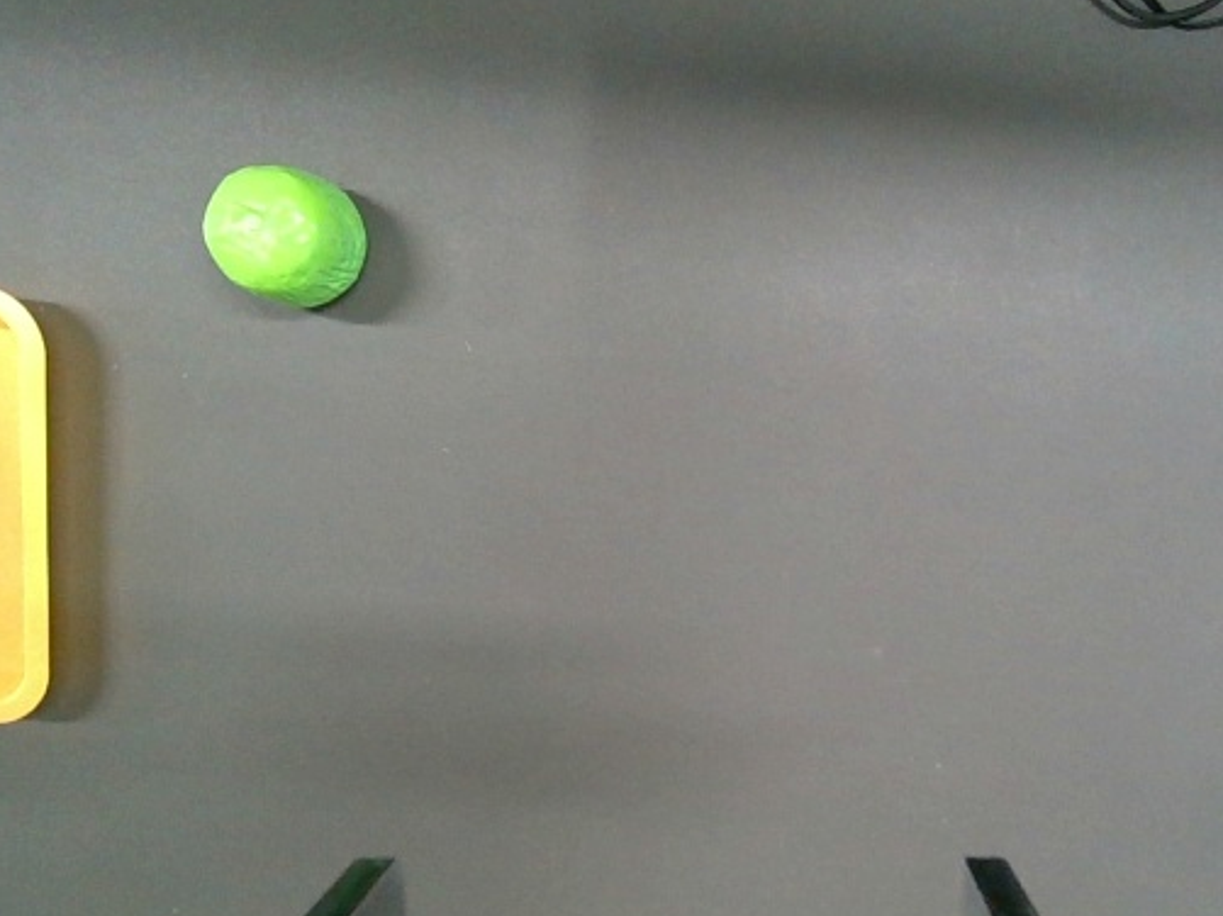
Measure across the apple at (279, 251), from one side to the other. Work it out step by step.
Real size ~ 6.9 cm
Edges: (264, 295), (308, 173)
Apparent size = sqrt((308 - 264)**2 + (295 - 173)**2) = 130 px
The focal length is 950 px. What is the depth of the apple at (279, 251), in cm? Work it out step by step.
Distance = focal length * real size / apparent size = 950 * 6.9 / 130 = 50.4 cm
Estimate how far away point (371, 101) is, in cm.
53.6
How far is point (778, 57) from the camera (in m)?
0.528
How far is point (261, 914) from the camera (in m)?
0.629
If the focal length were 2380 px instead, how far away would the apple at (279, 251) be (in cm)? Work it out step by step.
Distance = focal length * real size / apparent size = 2380 * 6.9 / 130 = 126.3 cm
